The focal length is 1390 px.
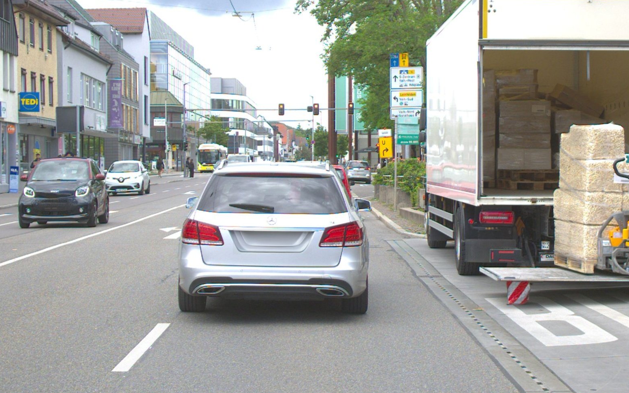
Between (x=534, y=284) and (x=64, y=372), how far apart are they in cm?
606

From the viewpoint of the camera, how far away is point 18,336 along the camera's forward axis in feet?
38.4

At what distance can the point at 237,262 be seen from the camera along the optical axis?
40.3 feet

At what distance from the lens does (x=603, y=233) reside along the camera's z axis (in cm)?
1441

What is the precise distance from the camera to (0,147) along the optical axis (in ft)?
192

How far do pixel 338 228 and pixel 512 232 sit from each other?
4174 millimetres

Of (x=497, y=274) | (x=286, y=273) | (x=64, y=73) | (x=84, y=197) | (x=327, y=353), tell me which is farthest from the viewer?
(x=64, y=73)

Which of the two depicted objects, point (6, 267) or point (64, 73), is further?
point (64, 73)

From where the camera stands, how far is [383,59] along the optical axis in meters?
68.4

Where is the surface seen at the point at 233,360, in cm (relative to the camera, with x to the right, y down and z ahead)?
(-62, 126, 1073)

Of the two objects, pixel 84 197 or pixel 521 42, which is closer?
pixel 521 42

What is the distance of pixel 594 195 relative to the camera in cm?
1449

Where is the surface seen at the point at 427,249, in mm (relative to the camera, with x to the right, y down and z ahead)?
(1945, 907, 23954)

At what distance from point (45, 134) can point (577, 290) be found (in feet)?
179

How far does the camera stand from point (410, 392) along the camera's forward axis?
917 cm

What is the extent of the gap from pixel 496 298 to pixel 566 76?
346 inches

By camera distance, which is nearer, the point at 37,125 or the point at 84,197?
the point at 84,197

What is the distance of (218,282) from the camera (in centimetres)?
1222

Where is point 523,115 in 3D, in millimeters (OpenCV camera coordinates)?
(3091, -1184, 20526)

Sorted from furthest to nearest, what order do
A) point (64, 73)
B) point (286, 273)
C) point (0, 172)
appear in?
point (64, 73) > point (0, 172) > point (286, 273)

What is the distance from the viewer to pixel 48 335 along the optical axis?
1180 cm

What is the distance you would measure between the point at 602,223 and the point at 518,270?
1.47 m

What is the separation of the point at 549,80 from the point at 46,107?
45.9 m
